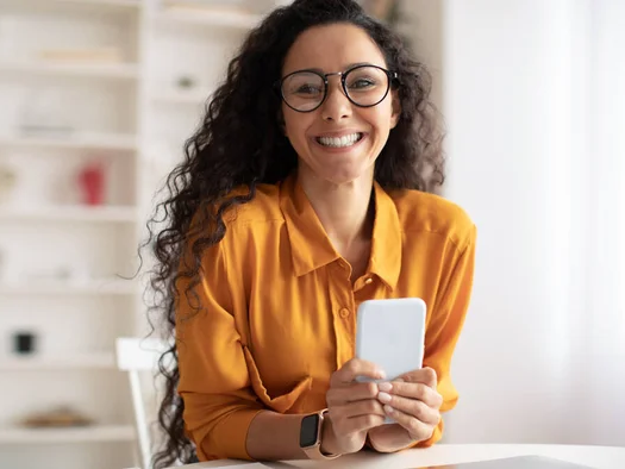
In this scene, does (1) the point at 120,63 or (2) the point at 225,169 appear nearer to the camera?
(2) the point at 225,169

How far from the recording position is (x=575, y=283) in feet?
9.83

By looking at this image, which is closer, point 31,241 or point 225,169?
point 225,169

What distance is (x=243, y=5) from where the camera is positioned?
4545 mm

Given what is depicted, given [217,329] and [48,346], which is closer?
[217,329]

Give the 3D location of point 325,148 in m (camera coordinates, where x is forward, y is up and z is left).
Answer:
(1.45, 0.14, -0.02)

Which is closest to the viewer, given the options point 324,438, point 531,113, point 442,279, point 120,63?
point 324,438

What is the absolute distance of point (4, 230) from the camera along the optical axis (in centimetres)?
430

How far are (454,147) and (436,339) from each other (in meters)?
1.84

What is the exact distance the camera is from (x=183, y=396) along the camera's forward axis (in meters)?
1.44

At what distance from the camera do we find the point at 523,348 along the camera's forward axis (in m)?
3.15

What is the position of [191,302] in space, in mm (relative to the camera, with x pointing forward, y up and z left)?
(1380, -108, 191)

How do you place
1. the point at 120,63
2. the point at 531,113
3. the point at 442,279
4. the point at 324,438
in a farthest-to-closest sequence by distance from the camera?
the point at 120,63
the point at 531,113
the point at 442,279
the point at 324,438

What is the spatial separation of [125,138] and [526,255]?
6.63 feet

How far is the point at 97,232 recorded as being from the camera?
14.4 feet

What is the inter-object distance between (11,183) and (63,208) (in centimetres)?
30

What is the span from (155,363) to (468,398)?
5.05 feet

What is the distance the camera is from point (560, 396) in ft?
9.95

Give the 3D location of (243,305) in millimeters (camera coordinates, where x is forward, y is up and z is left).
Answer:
(1436, -116, 113)

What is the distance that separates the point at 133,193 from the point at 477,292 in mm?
1927

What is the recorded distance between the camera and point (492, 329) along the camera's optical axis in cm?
319

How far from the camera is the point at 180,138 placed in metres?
4.45

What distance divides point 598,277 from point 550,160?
0.52 meters
